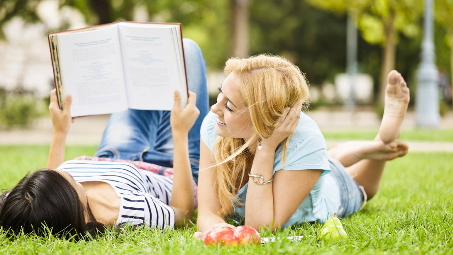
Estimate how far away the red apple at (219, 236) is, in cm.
208.0
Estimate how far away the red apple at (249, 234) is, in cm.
210.0
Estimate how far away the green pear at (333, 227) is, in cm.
225.2
